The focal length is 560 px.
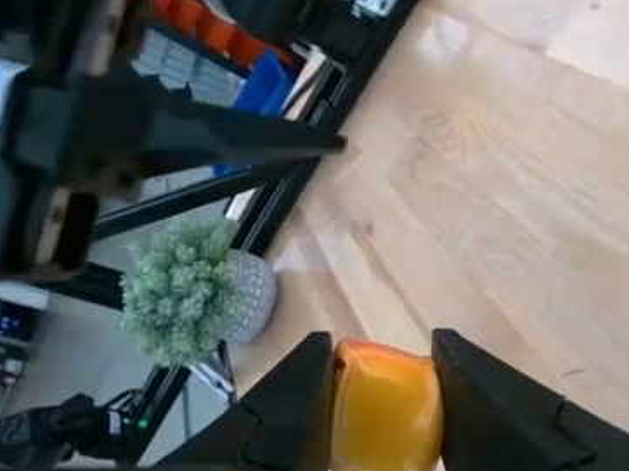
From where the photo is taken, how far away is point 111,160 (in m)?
0.163

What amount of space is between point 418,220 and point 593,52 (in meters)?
0.161

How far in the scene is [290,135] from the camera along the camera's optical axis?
0.541ft

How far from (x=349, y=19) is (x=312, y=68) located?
0.497 feet

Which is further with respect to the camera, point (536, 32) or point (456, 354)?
point (536, 32)

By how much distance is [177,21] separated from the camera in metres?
2.488

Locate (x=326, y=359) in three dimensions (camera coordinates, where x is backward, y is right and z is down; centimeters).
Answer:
(-8.9, 0.2, 2.0)

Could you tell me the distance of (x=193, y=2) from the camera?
241.9cm

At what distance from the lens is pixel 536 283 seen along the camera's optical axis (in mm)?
318

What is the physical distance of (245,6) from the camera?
482 millimetres

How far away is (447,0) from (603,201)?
0.282m

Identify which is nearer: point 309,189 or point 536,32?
point 536,32

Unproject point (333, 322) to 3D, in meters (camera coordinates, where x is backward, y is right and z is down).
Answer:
(-0.481, 0.017, 0.076)

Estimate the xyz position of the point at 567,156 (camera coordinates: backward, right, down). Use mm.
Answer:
(-332, 150, -47)

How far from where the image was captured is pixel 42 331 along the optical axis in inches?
203.93

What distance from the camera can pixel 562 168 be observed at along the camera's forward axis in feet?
1.090

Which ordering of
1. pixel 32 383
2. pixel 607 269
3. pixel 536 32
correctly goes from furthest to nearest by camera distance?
pixel 32 383 > pixel 536 32 > pixel 607 269

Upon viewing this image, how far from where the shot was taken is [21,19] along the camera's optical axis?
0.510 feet

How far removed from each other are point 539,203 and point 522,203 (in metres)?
0.013

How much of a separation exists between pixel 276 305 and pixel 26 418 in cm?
38.6

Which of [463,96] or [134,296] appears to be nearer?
[463,96]

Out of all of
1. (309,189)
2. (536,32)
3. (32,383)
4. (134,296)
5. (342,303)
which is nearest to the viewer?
(536,32)

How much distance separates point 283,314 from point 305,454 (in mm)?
502
